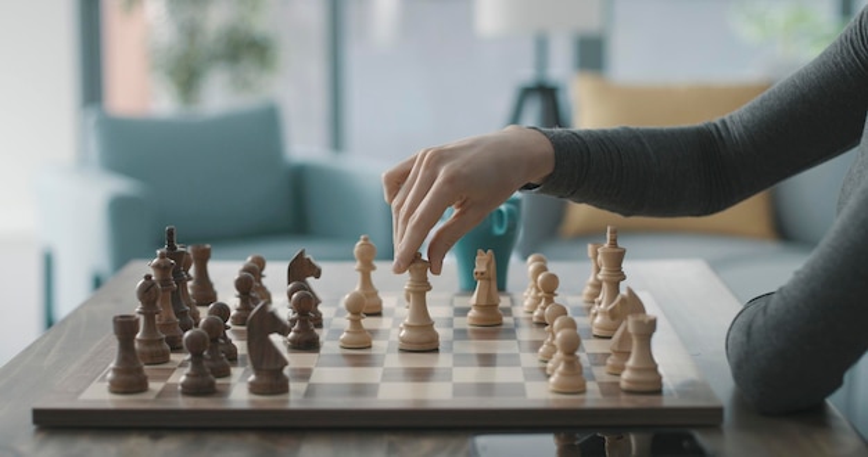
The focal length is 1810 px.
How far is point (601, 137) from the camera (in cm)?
168.5
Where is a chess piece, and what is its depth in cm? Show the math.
Position in the image: (609, 285)
Opposite edges: (605, 337), (613, 227)
Apparent size = √((613 − 605)² + (337 − 227)²) = 110 px
True size ≈ 10.0 cm
Distance from the camera = focal length × true size / apparent size = 1810 × 10.0 / 110 = 164.5 cm
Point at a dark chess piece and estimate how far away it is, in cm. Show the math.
Position in the image: (178, 280)
Opposite edges: (171, 226), (185, 330)
Apparent size = √((185 − 171)² + (330 − 226)²) = 105 px
True size ≈ 9.6 cm
Distance from the camera = focal length × true size / apparent size = 1810 × 9.6 / 105 = 165.5 cm
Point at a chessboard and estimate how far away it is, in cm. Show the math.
Position in the image: (404, 377)
Opposite edges: (32, 410), (698, 371)
Apparent size = √((698 − 32)² + (410 − 371)²) = 667 px
True size ≈ 52.0 cm
Distance from the camera = focal length × true size / apparent size = 1810 × 52.0 / 667 = 141.1 cm
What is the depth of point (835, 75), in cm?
171.4
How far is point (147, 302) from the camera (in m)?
1.525
